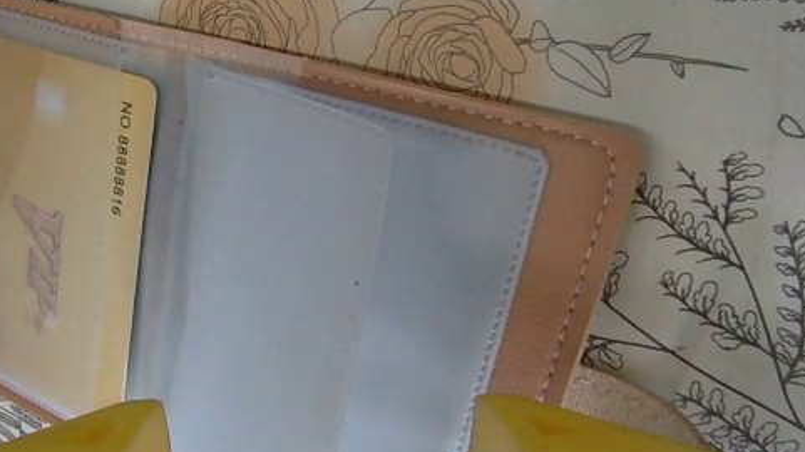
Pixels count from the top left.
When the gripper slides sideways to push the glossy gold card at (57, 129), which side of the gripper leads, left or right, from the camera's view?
left
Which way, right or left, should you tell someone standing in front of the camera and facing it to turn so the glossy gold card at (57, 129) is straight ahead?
right
